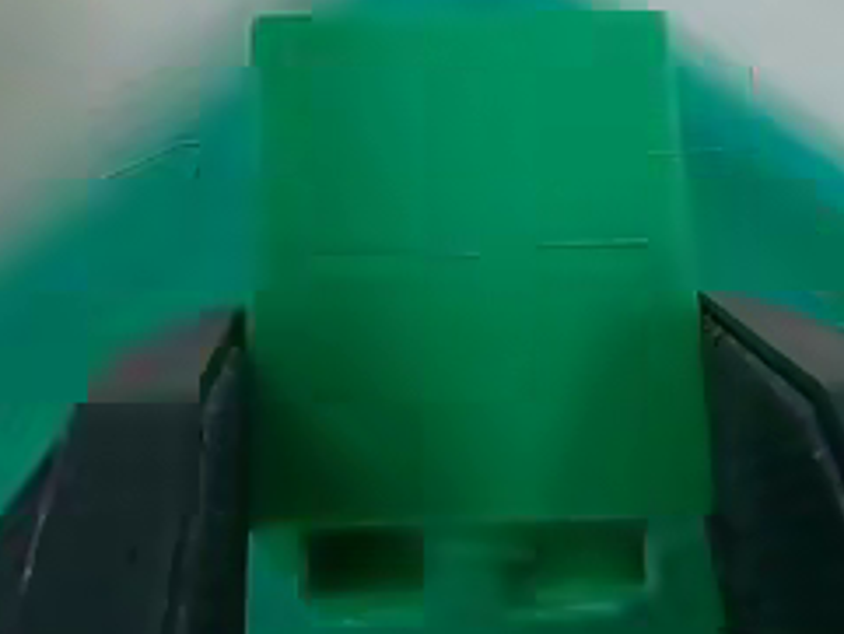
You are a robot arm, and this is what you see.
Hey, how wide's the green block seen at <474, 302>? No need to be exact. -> 0.03 m
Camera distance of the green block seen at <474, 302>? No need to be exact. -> 0.09 m
